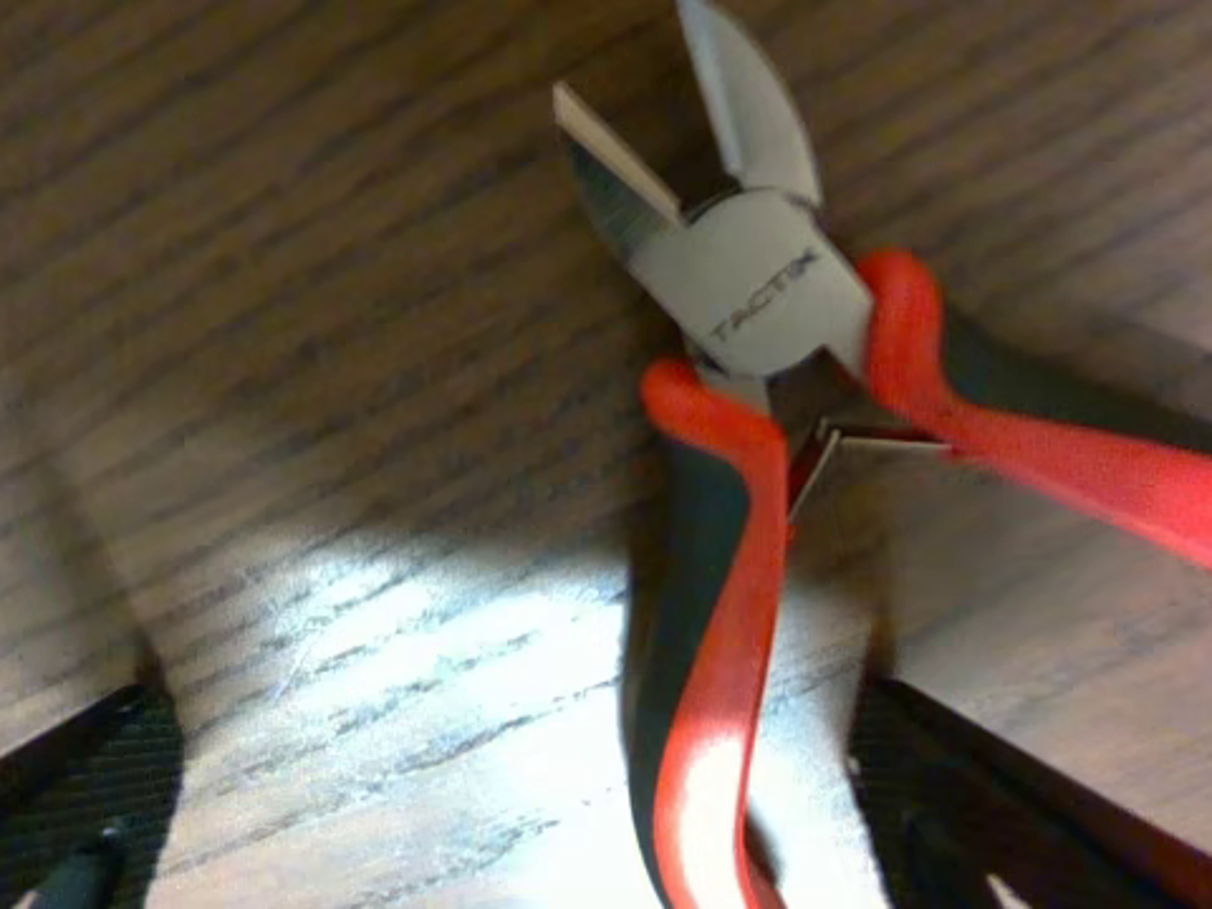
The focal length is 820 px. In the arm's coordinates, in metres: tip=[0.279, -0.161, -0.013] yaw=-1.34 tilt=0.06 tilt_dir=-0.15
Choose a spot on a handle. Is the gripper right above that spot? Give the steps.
Handle: pixel (1155, 470)
Where the gripper would land: (498, 748)
Error right in the image ≈ 0.055 m
Error up in the image ≈ 0.041 m
Image right, in the arm's axes = (cos(yaw), sin(yaw)) = (cos(-1.34), sin(-1.34)) = (0.229, -0.973)
Image up, in the arm's axes = (-sin(yaw), cos(yaw)) = (0.973, 0.229)
Move = error right × image right + error up × image up = 0.055 × (0.229, -0.973) + 0.041 × (0.973, 0.229) = (0.052, -0.044) m
Target = tip + move = (0.279, -0.161) + (0.052, -0.044) = (0.331, -0.205) m
Distance to move = √(0.052² + (-0.044)²) = 0.068 m
Lined up (within 0.02 m)? 0.068 ≥ 0.02, so no
